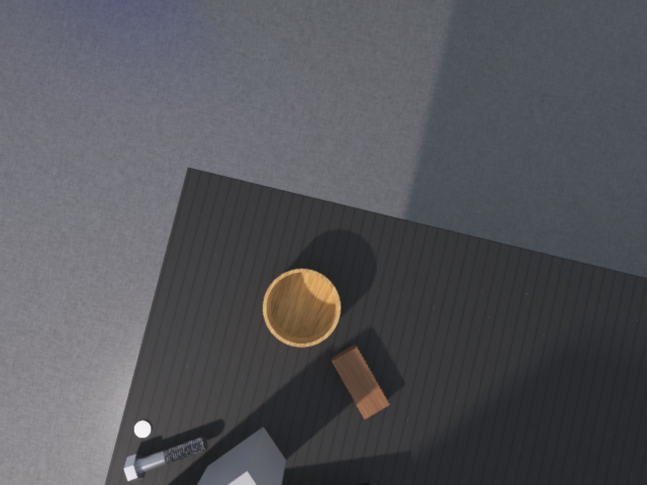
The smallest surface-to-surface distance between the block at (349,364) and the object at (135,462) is 8.4 inches.
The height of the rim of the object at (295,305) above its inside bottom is 1.7 inches.
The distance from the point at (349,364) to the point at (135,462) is 13.1 inches.
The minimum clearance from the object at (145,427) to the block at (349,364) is 11.2 inches.
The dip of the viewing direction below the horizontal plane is 87 deg.
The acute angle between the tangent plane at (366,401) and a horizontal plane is 0 deg.
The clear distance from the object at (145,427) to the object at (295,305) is 9.2 inches.
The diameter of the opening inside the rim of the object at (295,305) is 3.9 inches.
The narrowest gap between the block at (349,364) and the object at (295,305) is 1.4 inches.
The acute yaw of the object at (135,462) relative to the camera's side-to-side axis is 19 deg.
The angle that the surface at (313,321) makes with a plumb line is 90 deg.
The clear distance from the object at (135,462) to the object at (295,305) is 7.2 inches.
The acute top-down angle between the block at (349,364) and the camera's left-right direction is 60 deg.
